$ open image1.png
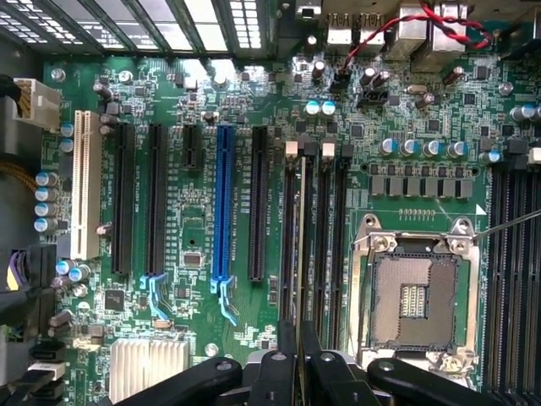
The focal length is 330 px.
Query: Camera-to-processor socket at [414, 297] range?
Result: The image puts the processor socket at [414, 297] at a depth of 7.8 inches.
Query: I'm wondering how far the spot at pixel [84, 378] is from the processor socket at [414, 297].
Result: Taking depth into account, the processor socket at [414, 297] and the spot at pixel [84, 378] are 8.3 inches apart.
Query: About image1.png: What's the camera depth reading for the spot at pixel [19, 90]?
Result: The depth at the spot at pixel [19, 90] is 6.4 inches.
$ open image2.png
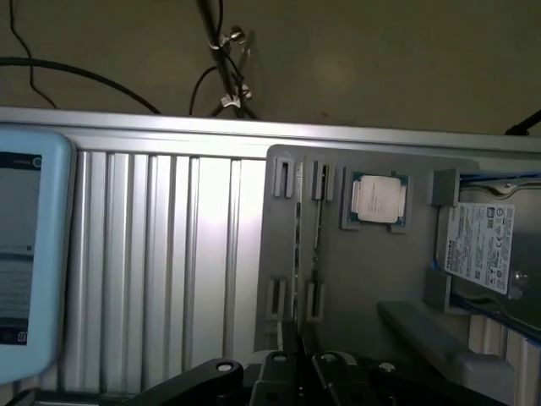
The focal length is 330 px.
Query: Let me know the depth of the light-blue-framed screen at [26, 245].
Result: From the lens, the light-blue-framed screen at [26, 245] is about 11.2 inches away.
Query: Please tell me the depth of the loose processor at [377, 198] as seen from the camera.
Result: Relative to the camera, the loose processor at [377, 198] sits at a depth of 12.0 inches.
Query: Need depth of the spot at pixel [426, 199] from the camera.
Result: Along the camera's viewing axis, the spot at pixel [426, 199] is 12.6 inches out.
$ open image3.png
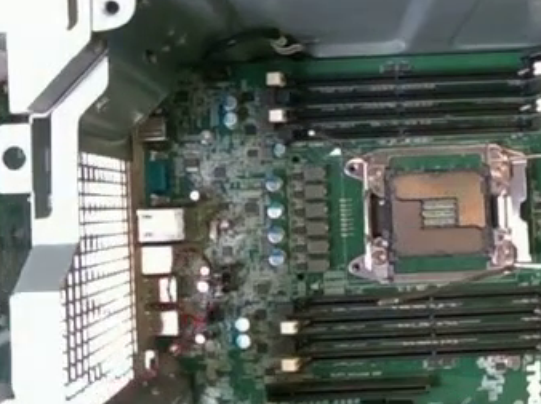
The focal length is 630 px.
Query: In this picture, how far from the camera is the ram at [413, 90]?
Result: The ram at [413, 90] has a depth from the camera of 13.8 inches.
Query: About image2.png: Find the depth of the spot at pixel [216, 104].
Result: From the lens, the spot at pixel [216, 104] is about 45.5 inches away.
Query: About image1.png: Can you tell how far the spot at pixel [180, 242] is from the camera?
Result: The depth at the spot at pixel [180, 242] is 8.0 inches.
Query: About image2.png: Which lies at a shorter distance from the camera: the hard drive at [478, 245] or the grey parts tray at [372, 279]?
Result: Checking the hard drive at [478, 245] against the grey parts tray at [372, 279], the one with less depth is the hard drive.
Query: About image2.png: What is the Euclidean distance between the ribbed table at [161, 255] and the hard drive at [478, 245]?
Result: The actual distance between the ribbed table at [161, 255] and the hard drive at [478, 245] is close to 10.8 inches.
